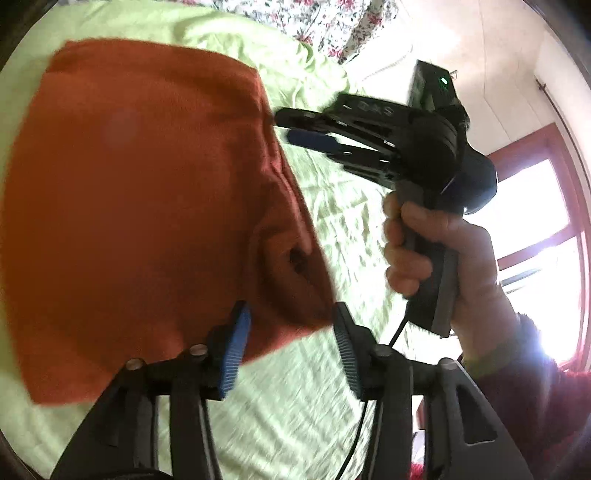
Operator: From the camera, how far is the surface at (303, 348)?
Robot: 0.186 m.
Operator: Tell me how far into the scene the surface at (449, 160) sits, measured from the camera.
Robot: Depth: 0.101 m.
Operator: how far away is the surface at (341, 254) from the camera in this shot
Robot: The depth is 0.264 m.
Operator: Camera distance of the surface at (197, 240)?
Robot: I'd estimate 0.134 m.
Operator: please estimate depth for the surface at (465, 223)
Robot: It's roughly 0.119 m from the lens.
